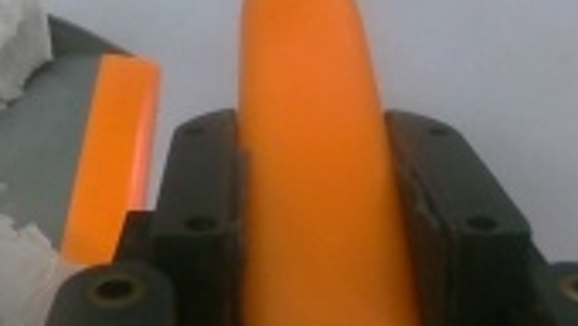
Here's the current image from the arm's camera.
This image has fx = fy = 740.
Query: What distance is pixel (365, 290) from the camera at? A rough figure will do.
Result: Close to 0.09 m.
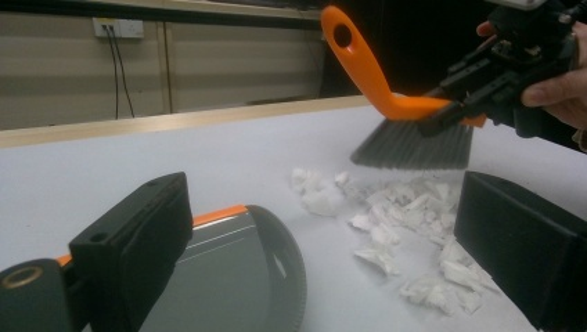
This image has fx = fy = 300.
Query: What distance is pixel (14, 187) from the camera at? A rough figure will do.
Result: Close to 0.25 m.
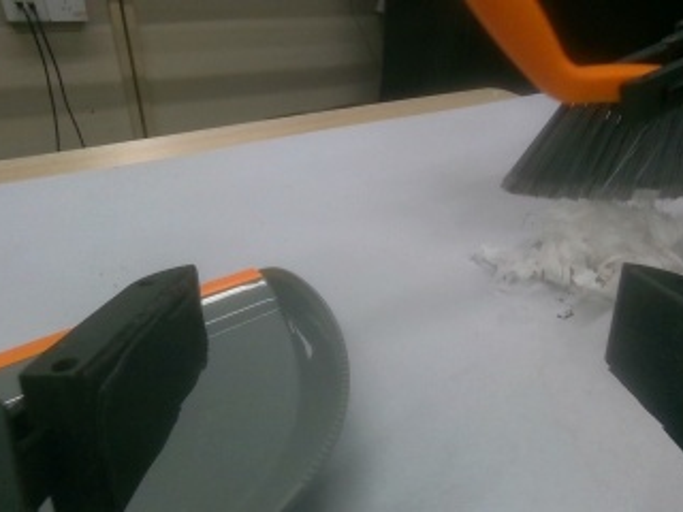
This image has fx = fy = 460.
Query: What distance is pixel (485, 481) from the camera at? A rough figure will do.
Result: Close to 0.18 m.
